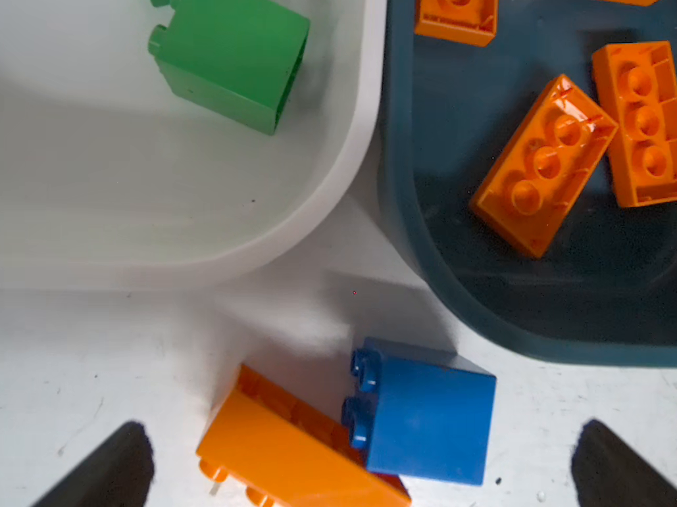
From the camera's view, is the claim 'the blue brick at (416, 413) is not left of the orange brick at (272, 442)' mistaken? no
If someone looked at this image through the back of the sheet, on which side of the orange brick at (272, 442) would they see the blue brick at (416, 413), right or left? left
